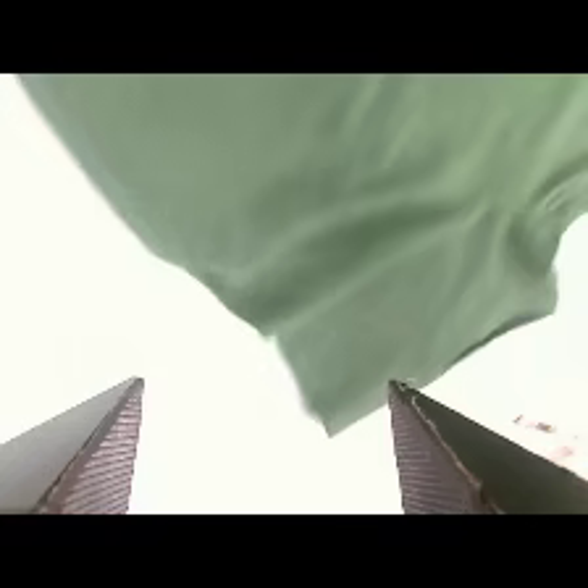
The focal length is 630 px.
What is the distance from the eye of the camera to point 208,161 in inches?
9.94

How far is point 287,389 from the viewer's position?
36.8 cm

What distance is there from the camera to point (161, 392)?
1.054ft

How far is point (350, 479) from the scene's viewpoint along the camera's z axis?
470 mm

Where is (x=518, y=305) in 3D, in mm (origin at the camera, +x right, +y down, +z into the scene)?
(163, 1, 420)

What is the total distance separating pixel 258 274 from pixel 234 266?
0.015 m

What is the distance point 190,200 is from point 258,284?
6.3 cm

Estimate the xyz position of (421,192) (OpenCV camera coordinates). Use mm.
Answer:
(74, -56, 318)

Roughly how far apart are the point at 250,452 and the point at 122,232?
0.619ft

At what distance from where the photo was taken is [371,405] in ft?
1.378

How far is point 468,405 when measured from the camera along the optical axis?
1.579 ft

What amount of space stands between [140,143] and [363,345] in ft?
0.632

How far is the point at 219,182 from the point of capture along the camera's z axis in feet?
0.855

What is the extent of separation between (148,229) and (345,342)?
15.0cm

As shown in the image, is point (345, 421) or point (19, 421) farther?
point (345, 421)

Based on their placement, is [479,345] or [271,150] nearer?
[271,150]

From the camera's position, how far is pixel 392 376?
16.06 inches

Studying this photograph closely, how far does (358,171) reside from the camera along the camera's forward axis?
0.291 m

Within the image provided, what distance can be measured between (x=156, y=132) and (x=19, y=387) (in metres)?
0.129

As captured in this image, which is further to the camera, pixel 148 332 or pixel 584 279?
pixel 584 279

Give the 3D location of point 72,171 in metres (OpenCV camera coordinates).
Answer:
(-0.073, -0.048, 0.230)
